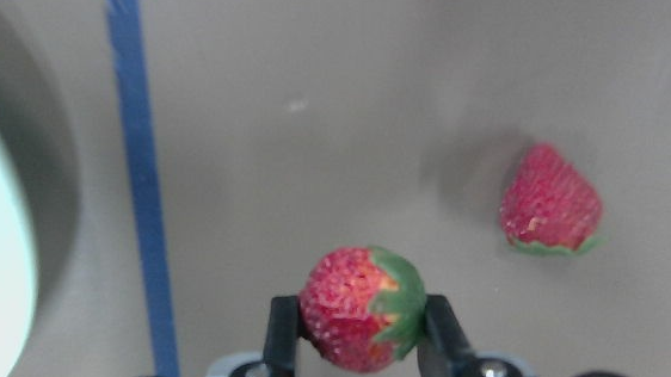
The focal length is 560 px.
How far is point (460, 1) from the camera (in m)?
0.168
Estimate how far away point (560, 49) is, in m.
0.176
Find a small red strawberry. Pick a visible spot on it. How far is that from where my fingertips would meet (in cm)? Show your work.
Where the fingertips would meet: at (360, 327), depth: about 15.9 cm
Small red strawberry: at (551, 211), depth: about 17.3 cm
Ahead = object depth - fingertip depth = 17.3 - 15.9 = 1.4 cm
Right of the fingertips: about 6.0 cm
Down from the fingertips: about -3.2 cm
Straight-line distance = sqrt(ahead^2 + right^2 + down^2) = sqrt(1.4^2 + 6.0^2 + (-3.2)^2) = 6.9 cm
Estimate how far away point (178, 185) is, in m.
0.189
